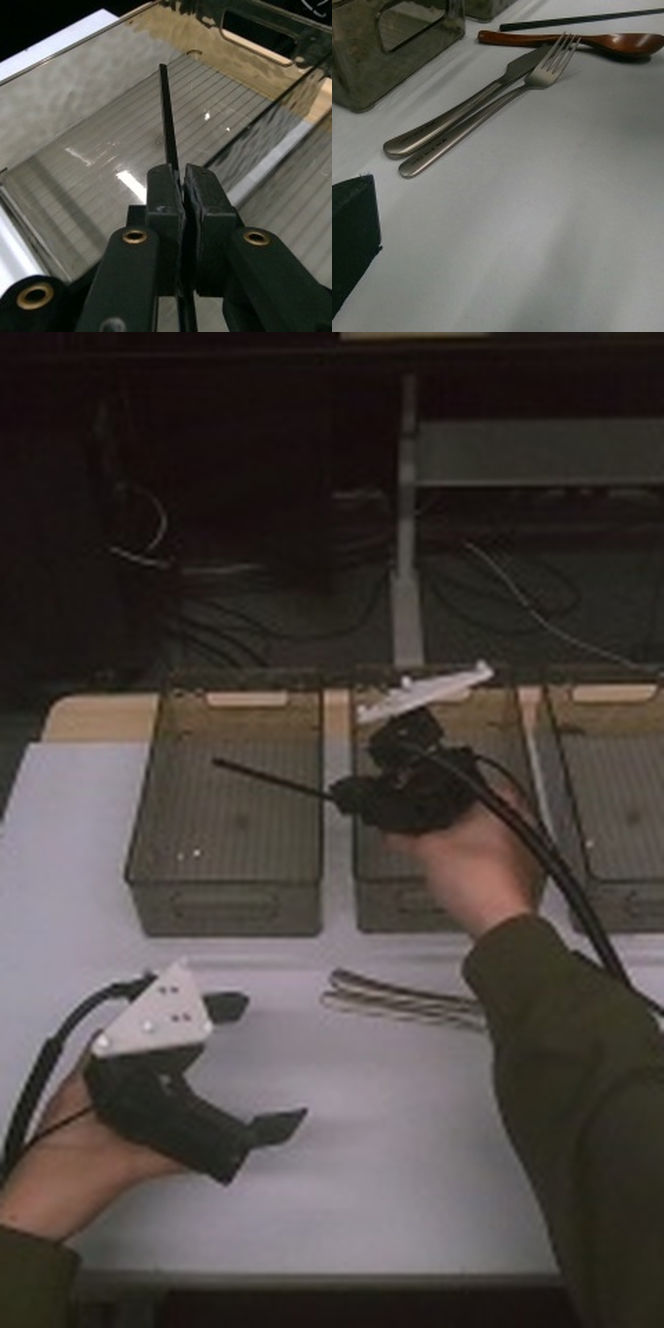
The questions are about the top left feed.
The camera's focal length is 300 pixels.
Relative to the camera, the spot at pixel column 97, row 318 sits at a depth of 4.7 centimeters.
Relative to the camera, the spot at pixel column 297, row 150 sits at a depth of 17.5 centimeters.
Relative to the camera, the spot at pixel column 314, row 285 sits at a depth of 5.6 centimeters.
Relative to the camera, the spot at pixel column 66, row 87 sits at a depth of 25.8 centimeters.
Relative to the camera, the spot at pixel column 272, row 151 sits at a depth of 26.2 centimeters.
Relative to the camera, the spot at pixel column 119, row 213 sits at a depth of 23.2 centimeters.
